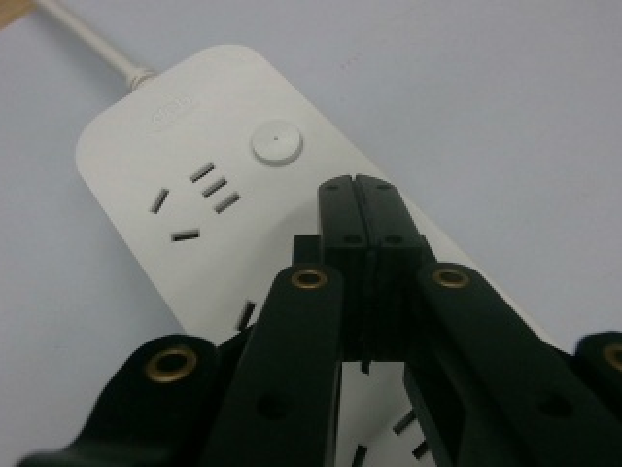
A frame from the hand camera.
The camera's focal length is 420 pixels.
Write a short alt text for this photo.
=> Black gripper over a white power strip
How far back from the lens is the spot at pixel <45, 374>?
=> 5.3 in
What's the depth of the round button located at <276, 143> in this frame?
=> 4.8 in
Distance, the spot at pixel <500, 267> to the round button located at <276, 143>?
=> 3.2 in
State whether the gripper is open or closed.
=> closed
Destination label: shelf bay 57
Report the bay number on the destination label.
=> 57
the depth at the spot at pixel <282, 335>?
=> 2.5 in
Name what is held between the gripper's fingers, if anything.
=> nothing
